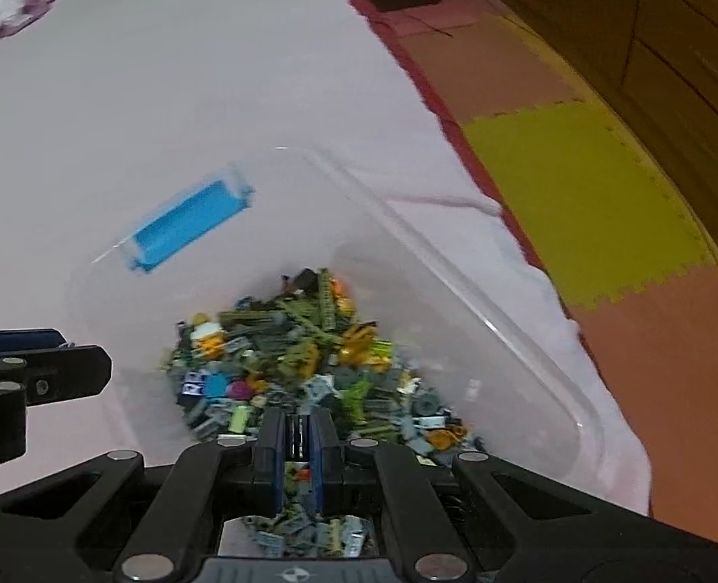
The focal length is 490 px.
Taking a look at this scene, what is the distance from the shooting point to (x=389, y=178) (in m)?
0.472

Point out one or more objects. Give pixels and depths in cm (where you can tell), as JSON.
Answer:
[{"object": "clear plastic bin", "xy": [392, 270]}, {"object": "blue latch", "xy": [188, 223], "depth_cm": 32.5}]

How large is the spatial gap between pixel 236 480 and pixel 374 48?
2.155 ft

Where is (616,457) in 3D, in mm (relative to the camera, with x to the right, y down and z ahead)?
(184, 114, 305)

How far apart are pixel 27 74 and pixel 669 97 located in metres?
1.383

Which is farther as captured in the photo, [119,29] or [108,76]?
[119,29]

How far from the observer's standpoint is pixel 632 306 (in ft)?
2.862

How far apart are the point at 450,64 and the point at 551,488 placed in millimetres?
1467

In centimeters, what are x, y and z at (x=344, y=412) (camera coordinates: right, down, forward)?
(-0.8, 7.5, 30.6)

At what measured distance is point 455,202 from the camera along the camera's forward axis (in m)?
0.450

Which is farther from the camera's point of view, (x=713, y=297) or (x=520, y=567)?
(x=713, y=297)

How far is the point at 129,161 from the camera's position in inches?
21.07

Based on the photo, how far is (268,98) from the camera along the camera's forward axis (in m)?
0.573

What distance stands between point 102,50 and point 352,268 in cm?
73.3

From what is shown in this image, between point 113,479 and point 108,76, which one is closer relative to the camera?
point 113,479

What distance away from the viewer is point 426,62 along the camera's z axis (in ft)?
4.466

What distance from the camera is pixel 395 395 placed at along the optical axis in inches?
12.85

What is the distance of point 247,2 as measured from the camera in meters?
0.775
